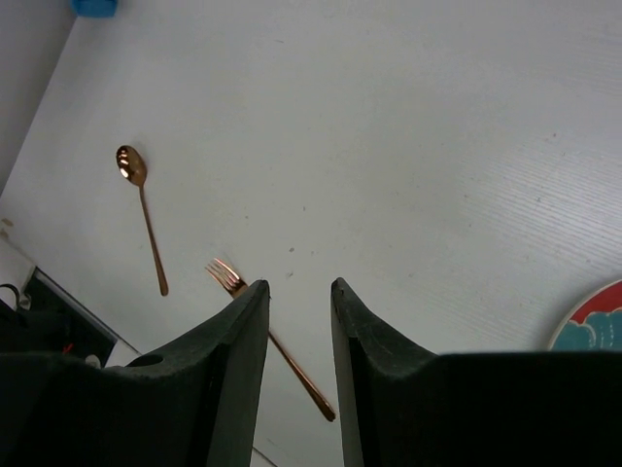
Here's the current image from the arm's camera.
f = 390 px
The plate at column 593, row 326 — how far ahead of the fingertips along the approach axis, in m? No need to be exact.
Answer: 0.05 m.
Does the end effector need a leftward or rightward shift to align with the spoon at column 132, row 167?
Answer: Left.
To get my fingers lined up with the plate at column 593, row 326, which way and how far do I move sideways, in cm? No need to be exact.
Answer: Right by 22 cm.
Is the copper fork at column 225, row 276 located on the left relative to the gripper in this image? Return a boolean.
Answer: True
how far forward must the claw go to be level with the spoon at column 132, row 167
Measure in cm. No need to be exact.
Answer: 31 cm.
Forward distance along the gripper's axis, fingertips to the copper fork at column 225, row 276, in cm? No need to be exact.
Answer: 17 cm.
